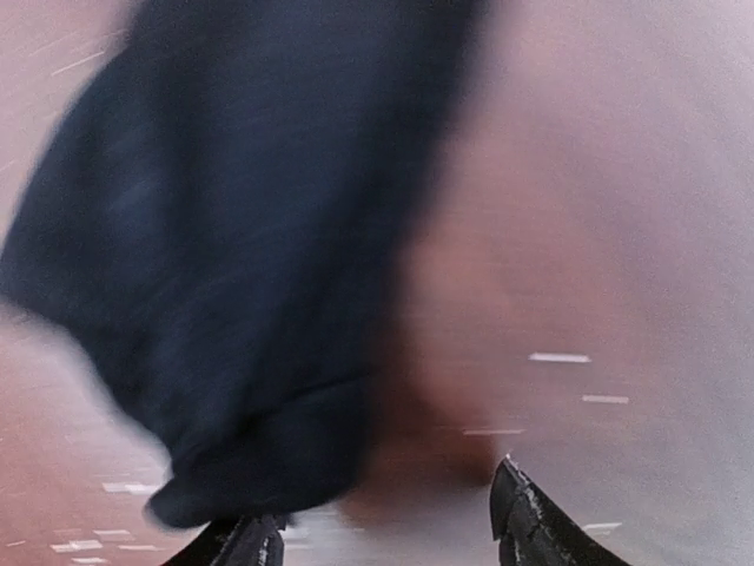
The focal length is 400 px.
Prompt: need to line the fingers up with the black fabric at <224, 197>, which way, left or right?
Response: left

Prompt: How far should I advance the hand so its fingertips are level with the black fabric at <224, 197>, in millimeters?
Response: 28 mm

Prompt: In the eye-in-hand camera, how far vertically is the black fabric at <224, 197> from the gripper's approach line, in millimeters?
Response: 69 mm up

